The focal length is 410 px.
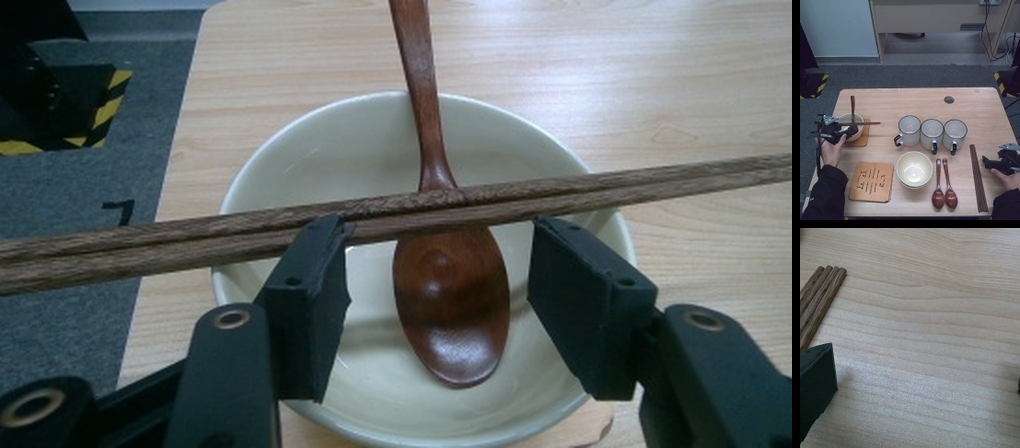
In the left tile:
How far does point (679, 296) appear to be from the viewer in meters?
0.19

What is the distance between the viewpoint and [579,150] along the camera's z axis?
0.24m

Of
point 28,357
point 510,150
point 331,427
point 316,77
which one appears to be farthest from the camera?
point 28,357

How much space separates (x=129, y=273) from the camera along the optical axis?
92 mm

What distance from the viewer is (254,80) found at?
0.26 meters

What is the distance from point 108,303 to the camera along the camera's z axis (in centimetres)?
80.0

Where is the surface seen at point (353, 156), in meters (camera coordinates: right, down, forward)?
(-0.017, -0.027, 0.159)

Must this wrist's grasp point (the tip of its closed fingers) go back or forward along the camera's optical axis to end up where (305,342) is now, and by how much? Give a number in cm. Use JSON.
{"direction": "back", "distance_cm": 4.4}

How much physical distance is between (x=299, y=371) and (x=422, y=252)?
8.3 cm

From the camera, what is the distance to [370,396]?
0.457ft

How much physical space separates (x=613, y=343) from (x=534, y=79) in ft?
0.82

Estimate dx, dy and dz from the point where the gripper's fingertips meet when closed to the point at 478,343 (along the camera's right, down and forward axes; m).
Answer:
(0.019, 0.035, 0.028)

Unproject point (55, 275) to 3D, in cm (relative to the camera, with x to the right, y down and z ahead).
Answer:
(-7.5, 1.1, 8.8)

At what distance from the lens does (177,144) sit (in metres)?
0.23

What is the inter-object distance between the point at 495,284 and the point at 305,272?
92 millimetres

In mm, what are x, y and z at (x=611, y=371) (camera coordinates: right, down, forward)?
(39, 27, 73)

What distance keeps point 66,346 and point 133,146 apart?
52.3 cm

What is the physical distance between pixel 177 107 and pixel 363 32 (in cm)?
104.0

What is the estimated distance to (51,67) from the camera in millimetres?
1195

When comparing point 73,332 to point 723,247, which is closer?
point 723,247

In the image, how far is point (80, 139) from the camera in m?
1.04

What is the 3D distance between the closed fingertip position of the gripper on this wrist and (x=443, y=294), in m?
0.04

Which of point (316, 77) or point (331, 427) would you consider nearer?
point (331, 427)

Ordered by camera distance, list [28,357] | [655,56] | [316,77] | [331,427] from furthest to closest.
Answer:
[28,357] → [655,56] → [316,77] → [331,427]

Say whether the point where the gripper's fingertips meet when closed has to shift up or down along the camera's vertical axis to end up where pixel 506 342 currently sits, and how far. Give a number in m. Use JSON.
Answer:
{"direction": "down", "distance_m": 0.036}

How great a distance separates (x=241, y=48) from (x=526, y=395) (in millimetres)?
281

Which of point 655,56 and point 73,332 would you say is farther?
point 73,332
